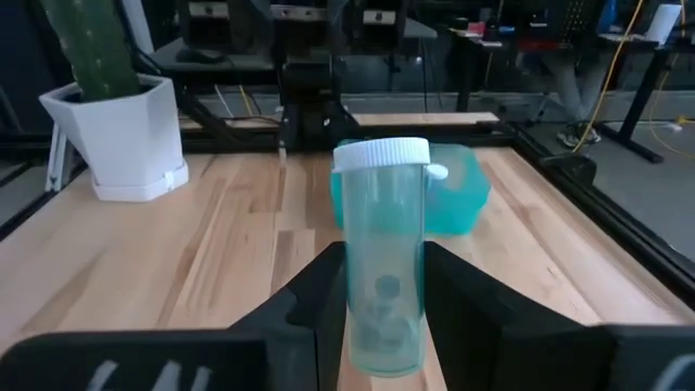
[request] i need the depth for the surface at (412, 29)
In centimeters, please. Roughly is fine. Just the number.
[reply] 93
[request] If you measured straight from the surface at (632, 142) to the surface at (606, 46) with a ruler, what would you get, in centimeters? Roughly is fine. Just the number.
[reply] 100
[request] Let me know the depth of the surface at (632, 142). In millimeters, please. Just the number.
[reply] 2701
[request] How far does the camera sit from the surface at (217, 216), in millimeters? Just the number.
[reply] 438
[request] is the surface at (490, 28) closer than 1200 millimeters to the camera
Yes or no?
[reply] No
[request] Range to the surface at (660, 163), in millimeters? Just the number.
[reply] 2493
